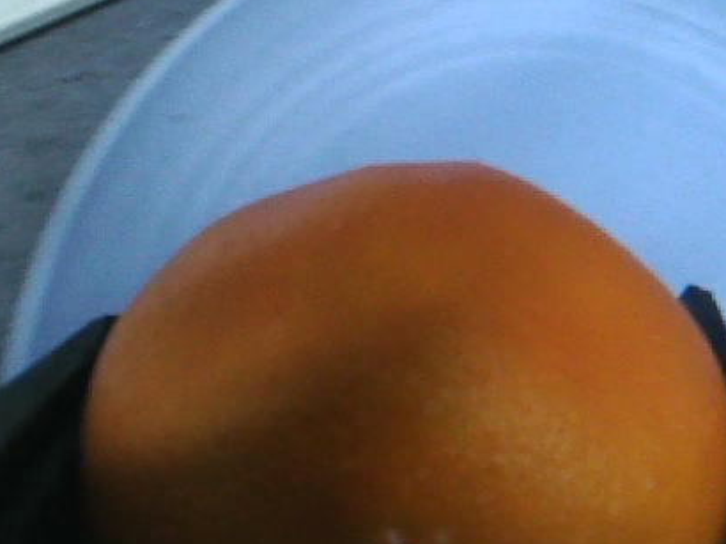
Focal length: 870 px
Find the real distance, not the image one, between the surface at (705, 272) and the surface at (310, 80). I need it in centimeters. Approximately 10.8 centimetres.
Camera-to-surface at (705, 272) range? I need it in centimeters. Approximately 21.1 centimetres.
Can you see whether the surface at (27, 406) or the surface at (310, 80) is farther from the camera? The surface at (310, 80).
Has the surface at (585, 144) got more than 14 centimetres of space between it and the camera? Yes.
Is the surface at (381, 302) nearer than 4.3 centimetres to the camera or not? No.
